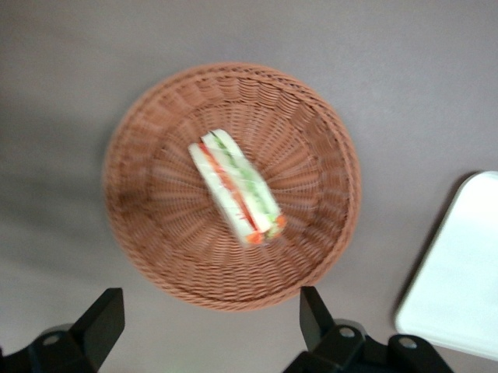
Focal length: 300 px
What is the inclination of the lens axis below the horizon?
About 75 deg.
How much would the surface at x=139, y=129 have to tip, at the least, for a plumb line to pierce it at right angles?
About 58 deg.
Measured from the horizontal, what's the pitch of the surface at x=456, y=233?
About 2 deg.
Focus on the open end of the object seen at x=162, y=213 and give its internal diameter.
About 27 cm.
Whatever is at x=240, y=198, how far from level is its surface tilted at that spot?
About 46 deg.
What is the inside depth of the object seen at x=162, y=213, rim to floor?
About 4 cm.
